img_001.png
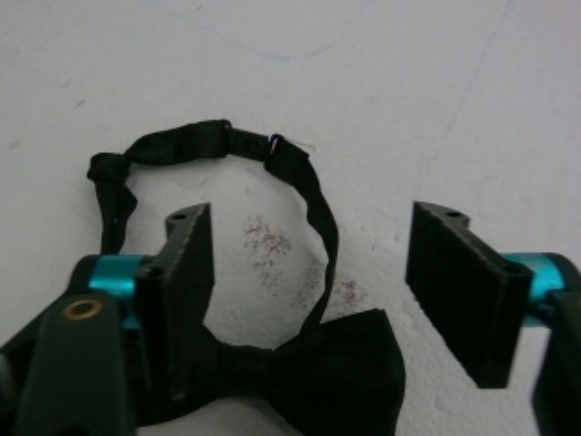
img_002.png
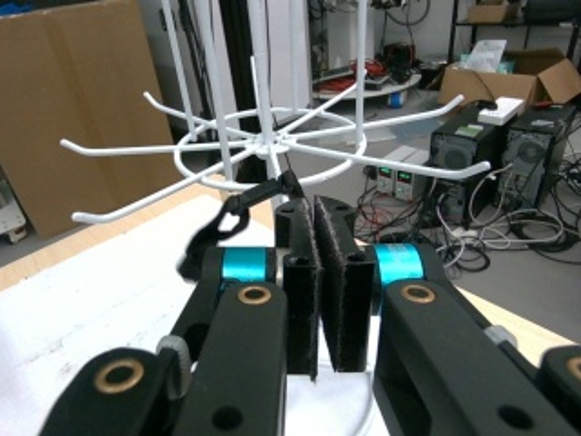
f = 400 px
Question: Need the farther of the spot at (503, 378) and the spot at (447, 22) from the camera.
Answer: spot at (447, 22)

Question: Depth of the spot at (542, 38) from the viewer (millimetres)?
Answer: 2590

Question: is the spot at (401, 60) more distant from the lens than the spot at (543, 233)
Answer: yes

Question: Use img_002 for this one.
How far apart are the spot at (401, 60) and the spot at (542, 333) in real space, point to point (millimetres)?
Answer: 3055

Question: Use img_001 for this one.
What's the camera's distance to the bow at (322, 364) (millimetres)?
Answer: 123

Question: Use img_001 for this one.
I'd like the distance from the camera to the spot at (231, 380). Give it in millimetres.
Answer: 123

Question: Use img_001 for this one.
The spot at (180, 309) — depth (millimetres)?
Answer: 74

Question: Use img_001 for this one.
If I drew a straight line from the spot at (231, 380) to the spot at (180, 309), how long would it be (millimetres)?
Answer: 60

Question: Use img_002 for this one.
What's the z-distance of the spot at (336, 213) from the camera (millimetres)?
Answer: 99

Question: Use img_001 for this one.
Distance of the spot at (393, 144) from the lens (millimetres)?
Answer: 183

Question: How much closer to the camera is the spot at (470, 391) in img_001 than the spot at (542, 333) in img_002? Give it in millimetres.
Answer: 225

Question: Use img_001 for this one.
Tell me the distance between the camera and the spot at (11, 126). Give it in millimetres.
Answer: 162

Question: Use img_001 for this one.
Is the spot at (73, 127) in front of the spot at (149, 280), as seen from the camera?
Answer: no

